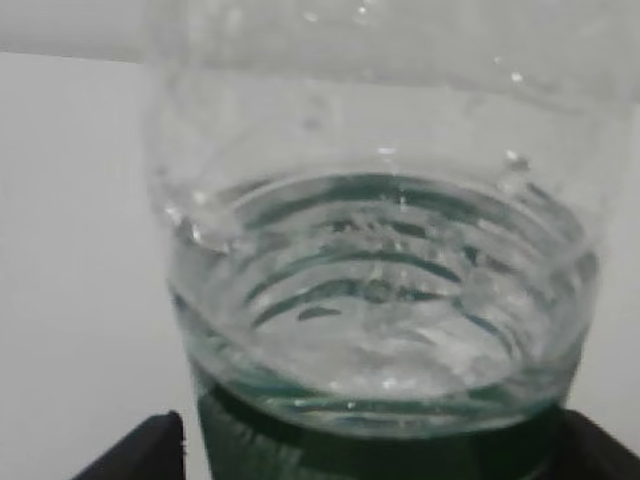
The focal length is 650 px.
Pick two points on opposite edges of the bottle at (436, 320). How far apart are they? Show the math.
Physical span ~ 13.6 cm
Edges: (178, 320), (589, 320)
Apparent span = 589 - 178 = 411 px
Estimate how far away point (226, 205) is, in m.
0.274
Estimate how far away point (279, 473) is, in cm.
8.6
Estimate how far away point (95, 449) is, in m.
0.176
